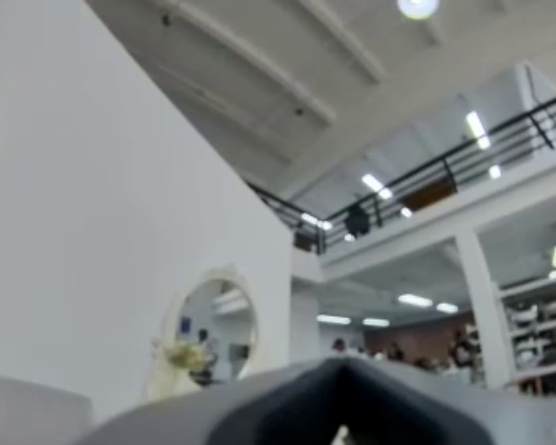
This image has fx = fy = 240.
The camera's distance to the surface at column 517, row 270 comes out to 3.18 m.
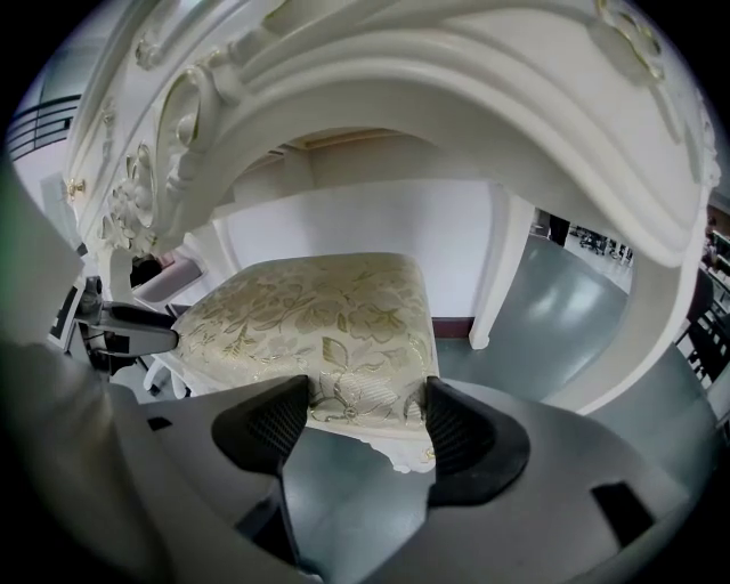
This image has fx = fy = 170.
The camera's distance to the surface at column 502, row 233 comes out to 0.33 m.
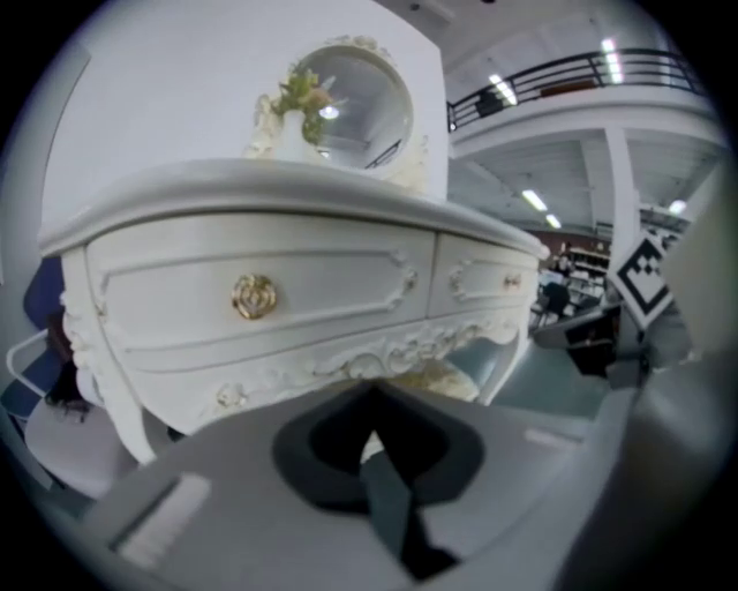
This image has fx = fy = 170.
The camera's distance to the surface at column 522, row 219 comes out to 4.70 m.
